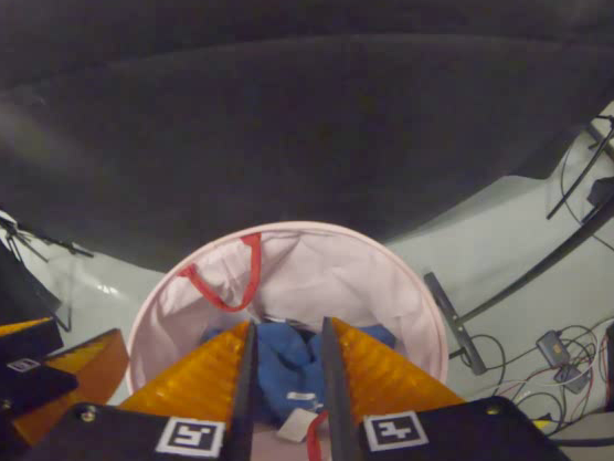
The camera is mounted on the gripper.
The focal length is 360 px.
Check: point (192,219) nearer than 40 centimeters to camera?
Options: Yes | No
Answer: No
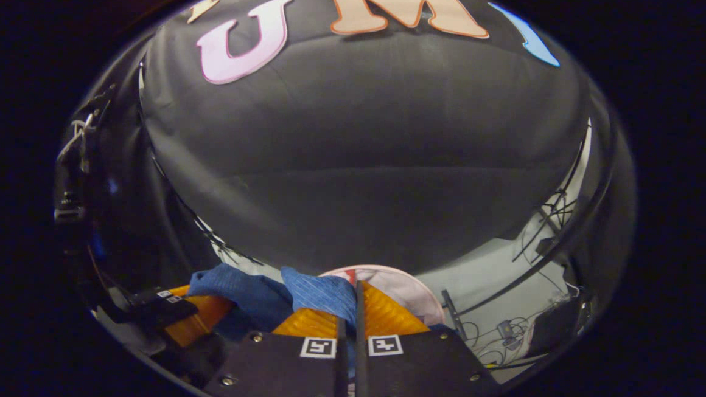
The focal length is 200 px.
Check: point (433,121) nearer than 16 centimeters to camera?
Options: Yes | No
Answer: No
